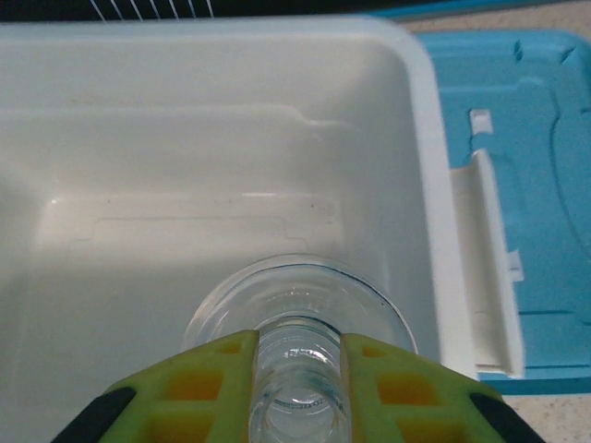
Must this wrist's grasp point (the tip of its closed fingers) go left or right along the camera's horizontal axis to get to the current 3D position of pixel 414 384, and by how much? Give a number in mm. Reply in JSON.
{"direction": "right", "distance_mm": 22}

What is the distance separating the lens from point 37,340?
0.968 feet

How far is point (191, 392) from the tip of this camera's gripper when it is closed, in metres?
0.032

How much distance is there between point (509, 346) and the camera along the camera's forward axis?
13.6cm

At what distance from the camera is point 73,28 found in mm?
181

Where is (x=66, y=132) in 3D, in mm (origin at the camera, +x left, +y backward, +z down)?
(152, -237, -59)

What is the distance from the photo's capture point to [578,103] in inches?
13.74

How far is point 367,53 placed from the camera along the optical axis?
177 mm

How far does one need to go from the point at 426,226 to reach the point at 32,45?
210 millimetres

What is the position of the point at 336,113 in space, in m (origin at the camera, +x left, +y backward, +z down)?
(-0.025, -0.217, -0.065)

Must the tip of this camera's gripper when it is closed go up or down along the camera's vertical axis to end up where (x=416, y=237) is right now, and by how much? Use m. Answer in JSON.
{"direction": "up", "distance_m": 0.027}

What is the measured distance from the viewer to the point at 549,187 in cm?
32.4

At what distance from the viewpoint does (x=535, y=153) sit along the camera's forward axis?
33.4cm

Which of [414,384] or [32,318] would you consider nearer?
[414,384]

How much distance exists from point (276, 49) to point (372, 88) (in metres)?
0.054

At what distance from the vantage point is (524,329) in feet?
0.950

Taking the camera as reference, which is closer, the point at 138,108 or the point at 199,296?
the point at 138,108

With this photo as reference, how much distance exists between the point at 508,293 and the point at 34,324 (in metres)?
0.347

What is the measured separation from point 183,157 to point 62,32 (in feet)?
0.337

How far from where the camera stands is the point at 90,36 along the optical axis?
0.584 feet

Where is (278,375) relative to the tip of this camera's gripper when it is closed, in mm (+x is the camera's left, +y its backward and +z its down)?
(6, -4, 8)

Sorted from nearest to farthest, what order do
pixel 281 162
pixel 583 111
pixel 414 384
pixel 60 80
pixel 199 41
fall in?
pixel 414 384 → pixel 199 41 → pixel 60 80 → pixel 281 162 → pixel 583 111

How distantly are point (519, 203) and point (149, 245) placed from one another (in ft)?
1.095

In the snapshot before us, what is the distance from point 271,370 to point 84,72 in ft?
0.625

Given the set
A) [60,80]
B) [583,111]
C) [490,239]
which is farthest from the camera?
[583,111]

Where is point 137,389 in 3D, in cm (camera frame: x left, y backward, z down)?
(2.8, -6.2, 3.0)
